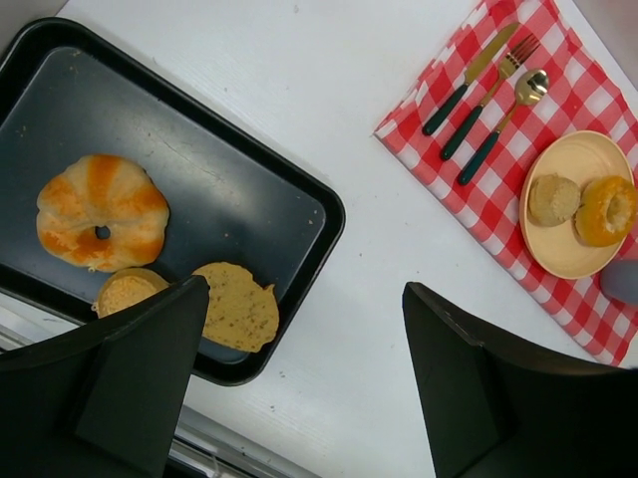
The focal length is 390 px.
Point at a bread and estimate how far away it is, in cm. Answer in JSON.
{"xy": [103, 191], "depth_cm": 33.0}
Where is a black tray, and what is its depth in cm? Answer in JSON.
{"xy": [78, 99], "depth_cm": 36.1}
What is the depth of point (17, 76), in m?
0.337
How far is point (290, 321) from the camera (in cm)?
42.3
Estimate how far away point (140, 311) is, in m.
0.103
